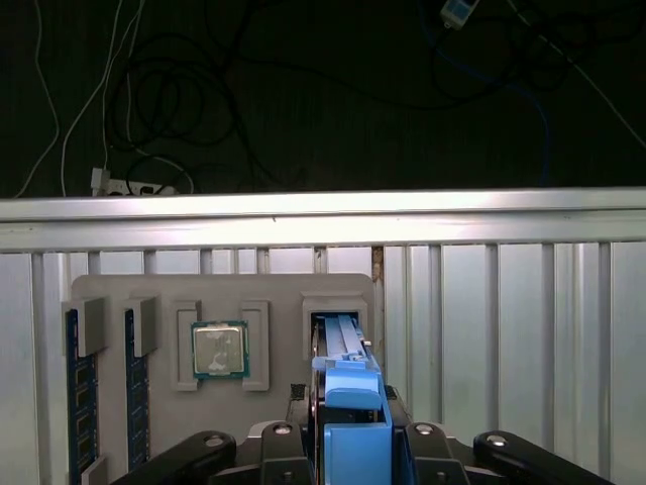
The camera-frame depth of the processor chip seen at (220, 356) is 259 millimetres.
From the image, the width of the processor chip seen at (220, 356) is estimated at 35 millimetres.
